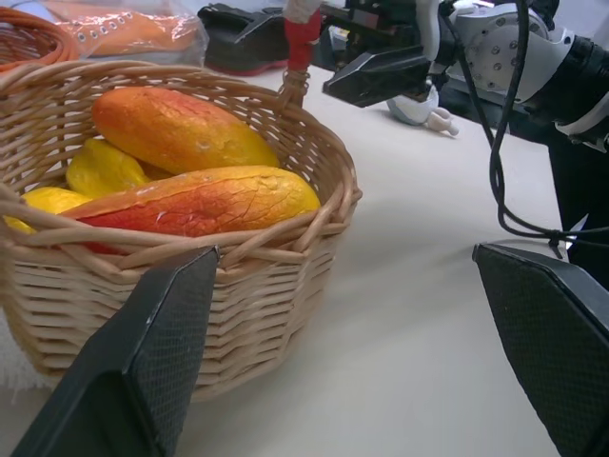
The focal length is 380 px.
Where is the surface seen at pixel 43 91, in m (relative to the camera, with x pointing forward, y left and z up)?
(0.201, 0.142, 0.075)

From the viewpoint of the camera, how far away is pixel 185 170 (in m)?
0.217

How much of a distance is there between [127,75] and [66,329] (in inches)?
6.72

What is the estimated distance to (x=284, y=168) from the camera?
27.2cm

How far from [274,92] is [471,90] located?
0.154m

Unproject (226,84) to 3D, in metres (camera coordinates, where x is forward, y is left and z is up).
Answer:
(0.264, 0.055, 0.103)

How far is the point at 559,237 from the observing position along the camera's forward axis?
370mm

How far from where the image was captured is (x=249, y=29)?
0.808 ft

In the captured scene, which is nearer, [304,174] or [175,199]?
[175,199]

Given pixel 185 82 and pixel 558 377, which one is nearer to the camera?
pixel 558 377

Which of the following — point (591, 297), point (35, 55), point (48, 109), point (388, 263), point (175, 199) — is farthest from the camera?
point (35, 55)

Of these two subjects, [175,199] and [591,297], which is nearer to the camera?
[591,297]

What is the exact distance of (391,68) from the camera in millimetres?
198

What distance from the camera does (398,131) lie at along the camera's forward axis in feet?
1.782

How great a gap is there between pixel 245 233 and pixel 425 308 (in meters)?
0.174

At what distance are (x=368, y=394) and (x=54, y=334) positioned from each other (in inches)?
5.88

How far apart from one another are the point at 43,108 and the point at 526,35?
0.297 m

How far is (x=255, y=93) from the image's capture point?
0.855ft

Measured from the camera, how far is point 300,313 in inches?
6.92

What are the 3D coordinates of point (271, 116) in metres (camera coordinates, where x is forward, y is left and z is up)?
(0.264, 0.023, 0.080)

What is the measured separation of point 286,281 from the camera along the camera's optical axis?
0.151 meters

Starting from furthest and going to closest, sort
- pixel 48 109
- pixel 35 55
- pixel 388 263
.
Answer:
pixel 35 55 → pixel 388 263 → pixel 48 109

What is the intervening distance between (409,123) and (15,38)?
1.710ft
